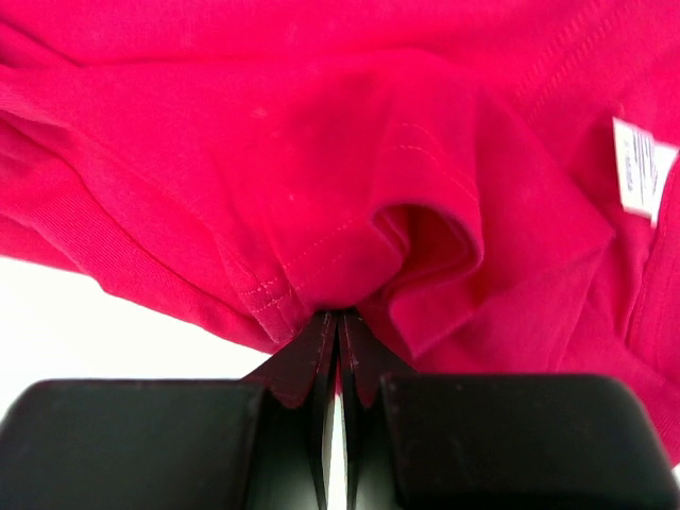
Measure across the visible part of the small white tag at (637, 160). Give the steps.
True size ~ 2.5 cm
Endpoints: (623, 207), (647, 132)
Apparent size = sqrt((647 - 623)**2 + (207 - 132)**2) = 79 px
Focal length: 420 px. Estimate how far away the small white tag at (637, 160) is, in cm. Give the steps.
Distance from the camera = focal length * true size / apparent size = 420 * 2.5 / 79 = 13.3 cm
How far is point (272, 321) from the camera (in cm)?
13.1
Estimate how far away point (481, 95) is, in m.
0.128
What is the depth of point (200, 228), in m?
0.134
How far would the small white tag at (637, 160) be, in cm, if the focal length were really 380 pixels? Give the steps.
Distance from the camera = focal length * true size / apparent size = 380 * 2.5 / 79 = 12.0 cm
